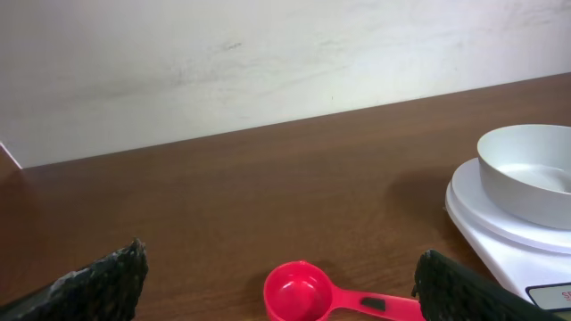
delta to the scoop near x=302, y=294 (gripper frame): 0.6 inches to the right / 5.9 inches down / 4.3 inches forward
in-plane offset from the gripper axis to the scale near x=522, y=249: 8.0 inches to the right / 4.1 inches down
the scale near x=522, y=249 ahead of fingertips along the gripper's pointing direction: 4.6 inches
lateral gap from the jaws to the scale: 8.0 inches to the right
